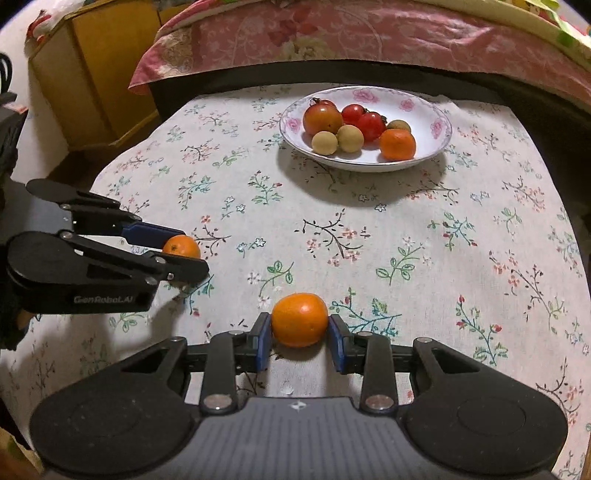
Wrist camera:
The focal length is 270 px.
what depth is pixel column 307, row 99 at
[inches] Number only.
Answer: 11.6
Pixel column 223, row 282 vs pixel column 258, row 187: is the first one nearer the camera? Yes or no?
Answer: yes
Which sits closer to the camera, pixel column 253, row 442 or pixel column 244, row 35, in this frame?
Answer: pixel column 253, row 442
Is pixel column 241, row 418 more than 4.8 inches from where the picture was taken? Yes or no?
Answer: no
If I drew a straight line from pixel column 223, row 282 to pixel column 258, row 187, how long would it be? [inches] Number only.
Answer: 4.1
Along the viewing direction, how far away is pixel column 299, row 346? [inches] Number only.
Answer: 5.3
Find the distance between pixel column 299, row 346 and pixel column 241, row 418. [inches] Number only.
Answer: 3.3
